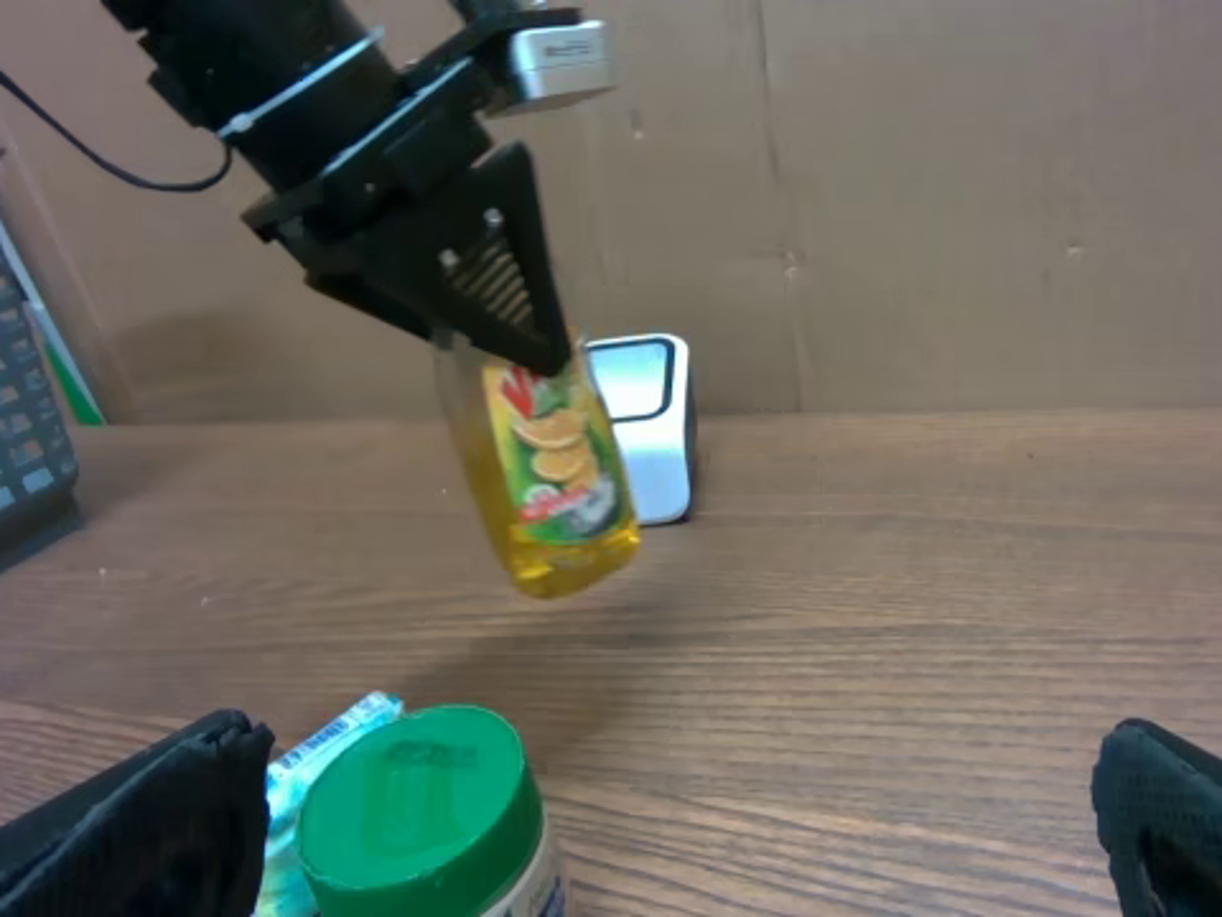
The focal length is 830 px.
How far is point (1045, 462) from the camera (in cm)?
52.4
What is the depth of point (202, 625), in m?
0.49
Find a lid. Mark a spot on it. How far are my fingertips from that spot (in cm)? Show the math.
Where the fingertips would meet: at (701, 758), depth ≈ 9.5 cm
Lid: at (418, 826), depth ≈ 22.4 cm
Forward = object depth − fingertip depth = 22.4 − 9.5 = 12.9 cm
Right of the fingertips ≈ -7.8 cm
Down from the fingertips ≈ 6.7 cm
Total distance = √(forward² + right² + down²) = √(12.9² + (-7.8)² + 6.7²) = 16.5 cm
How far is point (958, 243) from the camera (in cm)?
56.2
